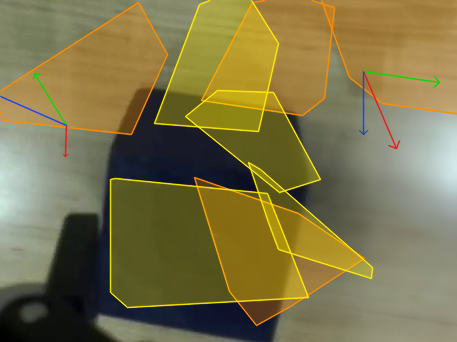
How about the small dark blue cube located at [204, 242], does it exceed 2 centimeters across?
Yes.

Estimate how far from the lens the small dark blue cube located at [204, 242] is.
Close to 17.5 centimeters.

